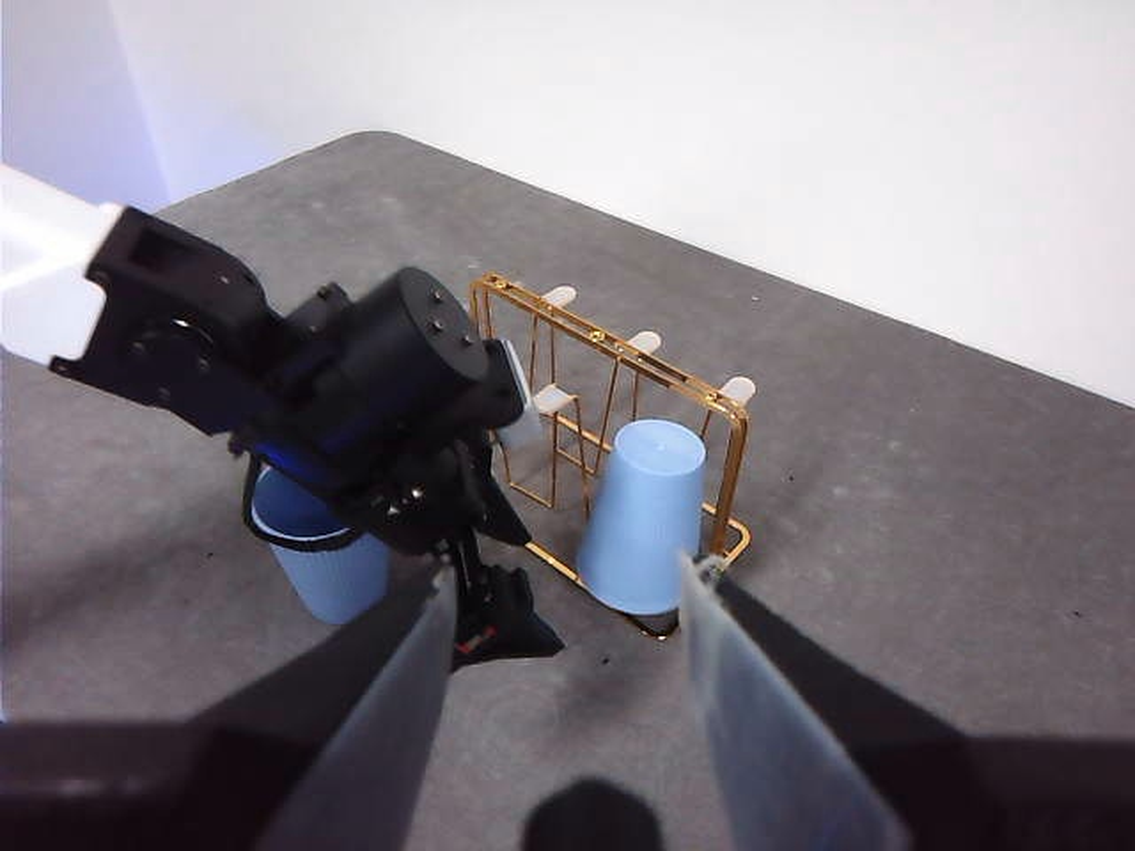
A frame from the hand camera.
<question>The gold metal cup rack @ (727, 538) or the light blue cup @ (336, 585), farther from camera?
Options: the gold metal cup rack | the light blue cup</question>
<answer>the gold metal cup rack</answer>
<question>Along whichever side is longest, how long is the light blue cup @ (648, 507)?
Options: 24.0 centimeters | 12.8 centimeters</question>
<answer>12.8 centimeters</answer>
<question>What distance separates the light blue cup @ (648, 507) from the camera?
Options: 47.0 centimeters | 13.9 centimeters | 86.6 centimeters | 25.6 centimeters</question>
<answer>47.0 centimeters</answer>
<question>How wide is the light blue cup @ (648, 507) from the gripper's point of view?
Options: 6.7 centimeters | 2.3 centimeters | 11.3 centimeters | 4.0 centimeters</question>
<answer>6.7 centimeters</answer>
